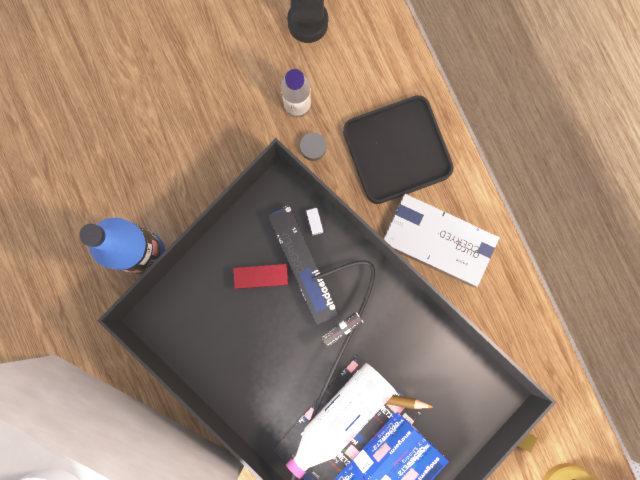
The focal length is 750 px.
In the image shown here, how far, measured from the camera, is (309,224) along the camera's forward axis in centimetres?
129.8

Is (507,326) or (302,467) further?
(507,326)

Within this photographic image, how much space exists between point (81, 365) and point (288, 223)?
42.8 centimetres

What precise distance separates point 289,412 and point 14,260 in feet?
1.772

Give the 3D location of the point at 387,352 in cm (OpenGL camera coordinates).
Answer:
(11.5, -19.1, -127.7)

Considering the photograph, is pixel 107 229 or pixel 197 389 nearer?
pixel 107 229

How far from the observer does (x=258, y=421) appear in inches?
49.86

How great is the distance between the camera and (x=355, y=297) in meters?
1.286

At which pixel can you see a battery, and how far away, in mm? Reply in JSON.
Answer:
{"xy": [342, 329], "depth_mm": 1202}

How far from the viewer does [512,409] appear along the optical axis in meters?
1.268

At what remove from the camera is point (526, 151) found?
1835 millimetres

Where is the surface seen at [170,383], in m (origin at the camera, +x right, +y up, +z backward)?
(-0.235, -0.226, -1.184)

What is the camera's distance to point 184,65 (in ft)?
4.358

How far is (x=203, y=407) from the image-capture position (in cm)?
122.7

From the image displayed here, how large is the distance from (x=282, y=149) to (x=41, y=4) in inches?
20.96

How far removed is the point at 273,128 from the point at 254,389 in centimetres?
45.2

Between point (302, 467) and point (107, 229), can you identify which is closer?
point (107, 229)

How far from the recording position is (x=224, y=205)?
124.7cm
